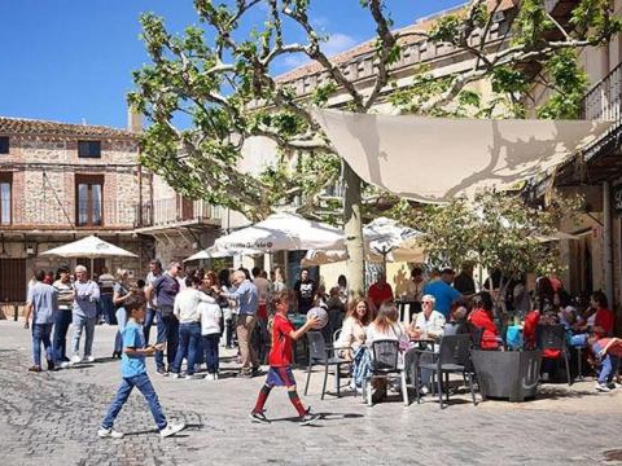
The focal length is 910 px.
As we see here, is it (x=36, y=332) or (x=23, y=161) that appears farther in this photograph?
(x=23, y=161)

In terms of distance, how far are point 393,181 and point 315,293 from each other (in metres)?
6.75

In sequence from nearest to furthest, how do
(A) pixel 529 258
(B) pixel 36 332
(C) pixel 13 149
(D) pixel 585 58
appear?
(A) pixel 529 258 < (B) pixel 36 332 < (D) pixel 585 58 < (C) pixel 13 149

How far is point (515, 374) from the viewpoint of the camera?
35.0ft

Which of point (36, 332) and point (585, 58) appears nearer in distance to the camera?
point (36, 332)

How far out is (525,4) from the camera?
12338mm

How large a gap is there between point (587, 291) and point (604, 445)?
9.72m

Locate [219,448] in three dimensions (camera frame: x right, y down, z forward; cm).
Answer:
(-80, 188, 793)

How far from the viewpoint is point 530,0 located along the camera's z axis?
40.3ft

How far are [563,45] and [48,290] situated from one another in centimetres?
837

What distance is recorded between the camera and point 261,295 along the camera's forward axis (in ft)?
48.6

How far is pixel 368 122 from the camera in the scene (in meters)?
10.6

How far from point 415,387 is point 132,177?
29.8 meters

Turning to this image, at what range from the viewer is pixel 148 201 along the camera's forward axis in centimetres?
3879

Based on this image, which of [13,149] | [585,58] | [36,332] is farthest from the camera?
[13,149]

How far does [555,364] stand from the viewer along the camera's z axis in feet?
41.8

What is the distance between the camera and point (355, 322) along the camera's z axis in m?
11.2

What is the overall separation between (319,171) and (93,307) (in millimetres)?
7773

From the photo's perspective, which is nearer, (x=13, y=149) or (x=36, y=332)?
(x=36, y=332)

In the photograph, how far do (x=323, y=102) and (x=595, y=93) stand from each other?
14.8 feet

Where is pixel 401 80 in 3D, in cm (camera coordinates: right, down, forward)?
(263, -446, 2682)

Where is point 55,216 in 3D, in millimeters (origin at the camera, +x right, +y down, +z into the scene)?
(-10765, -682, 37990)

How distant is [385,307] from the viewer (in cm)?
1086
